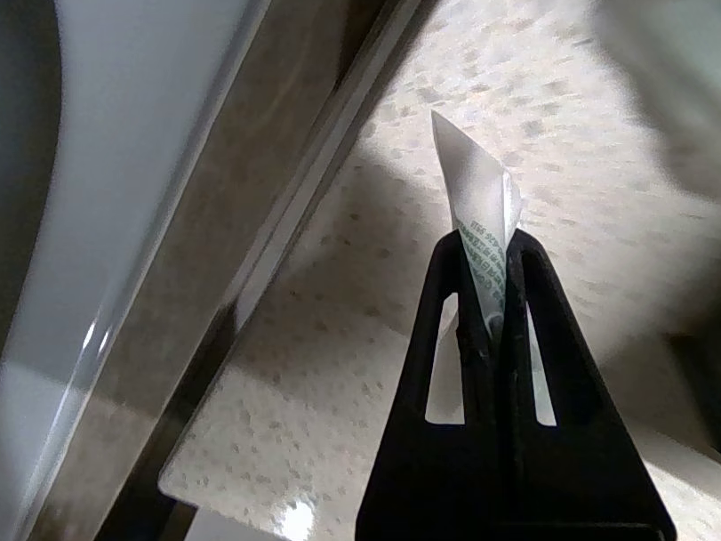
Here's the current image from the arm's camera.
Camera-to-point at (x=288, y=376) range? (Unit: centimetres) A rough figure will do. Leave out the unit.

19

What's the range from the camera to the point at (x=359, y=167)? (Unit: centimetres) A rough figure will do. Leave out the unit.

16

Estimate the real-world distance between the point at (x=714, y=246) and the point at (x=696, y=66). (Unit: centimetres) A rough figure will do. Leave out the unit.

5

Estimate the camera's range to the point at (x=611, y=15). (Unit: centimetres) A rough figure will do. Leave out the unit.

13

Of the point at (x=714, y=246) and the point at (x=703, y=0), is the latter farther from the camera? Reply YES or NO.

NO

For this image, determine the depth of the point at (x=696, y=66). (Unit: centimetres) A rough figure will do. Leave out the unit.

13

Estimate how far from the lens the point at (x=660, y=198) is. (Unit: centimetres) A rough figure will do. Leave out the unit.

15

